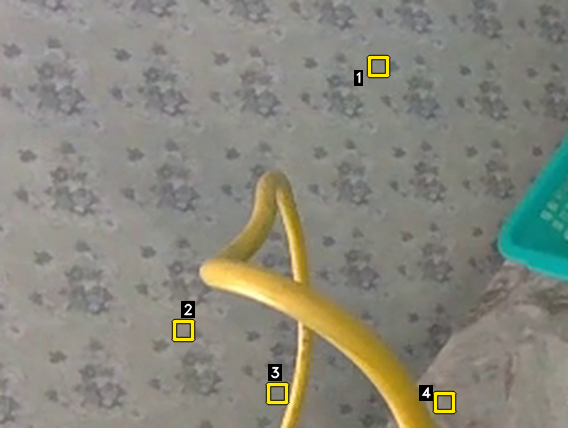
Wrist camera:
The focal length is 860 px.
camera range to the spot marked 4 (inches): 30.6
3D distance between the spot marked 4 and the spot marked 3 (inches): 6.6
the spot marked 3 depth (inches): 33.5
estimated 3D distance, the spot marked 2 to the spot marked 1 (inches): 12.4
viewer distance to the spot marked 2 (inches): 32.0
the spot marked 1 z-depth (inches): 33.5
